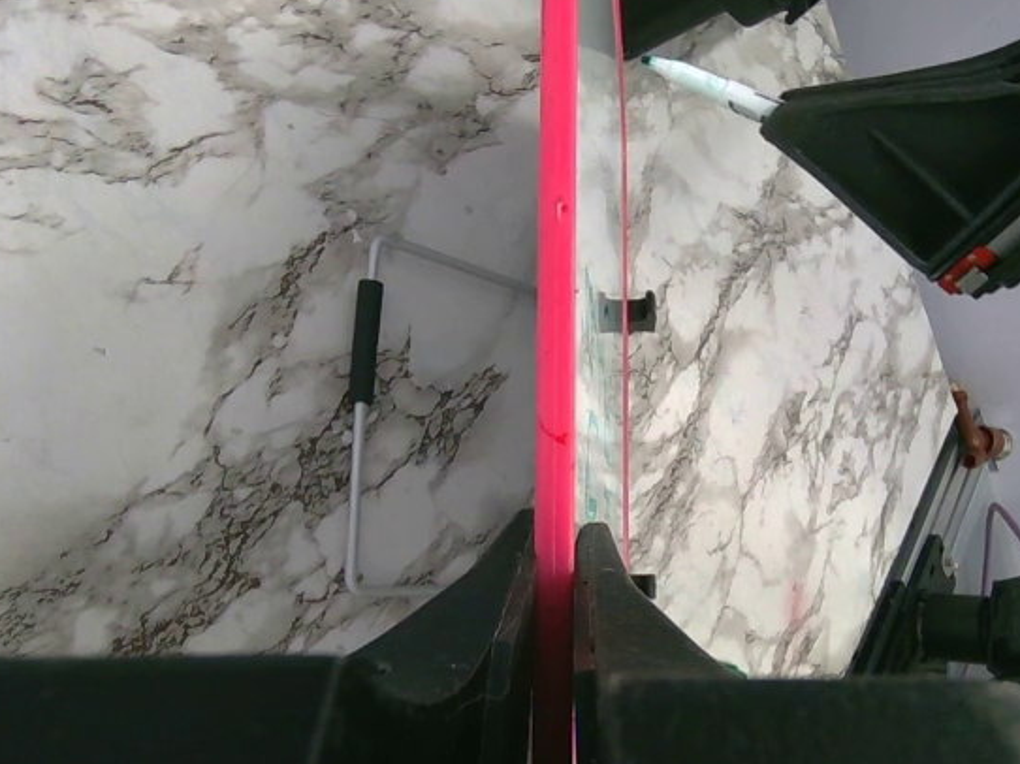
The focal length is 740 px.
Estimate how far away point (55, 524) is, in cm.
22.9
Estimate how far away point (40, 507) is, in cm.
22.6
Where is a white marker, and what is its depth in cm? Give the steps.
Location: (684, 76)
Opposite edges: (643, 56), (770, 112)
Span in pixels = sqrt((770 - 643)^2 + (112 - 56)^2) = 139 px
True span: about 5.4 cm
Depth = focal length * true span / span in pixels = 740 * 5.4 / 139 = 28.7 cm
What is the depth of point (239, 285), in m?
0.28
